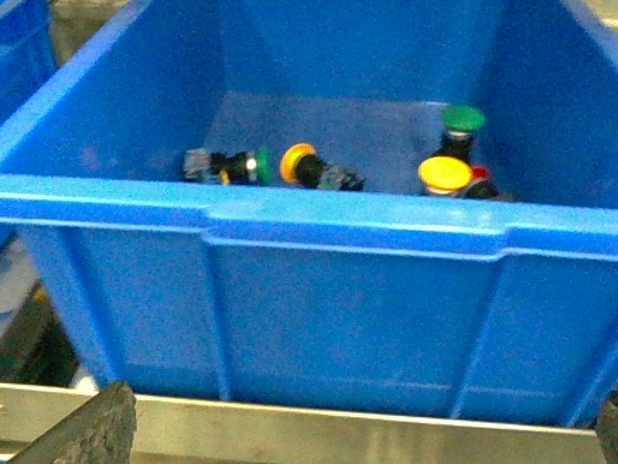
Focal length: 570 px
Prompt: Estimate the distance between the camera and point x=92, y=82. (Unit: centimeters)
Response: 34.0 cm

Prompt: depth from camera for point x=531, y=235
(Unit: centimeters)
Response: 22.2 cm

Prompt: Where along the depth axis is the orange-yellow button at pixel x=296, y=156, counting from the camera? (Unit: centimeters)
Response: 54.5 cm

Prompt: If I'm looking through this camera, how far away is the yellow button at pixel x=444, y=176? (Unit: centimeters)
Response: 49.5 cm

Prompt: Figure out the depth difference between point x=413, y=146 and the closer point x=27, y=47
(Unit: centimeters)
Response: 12.7 cm

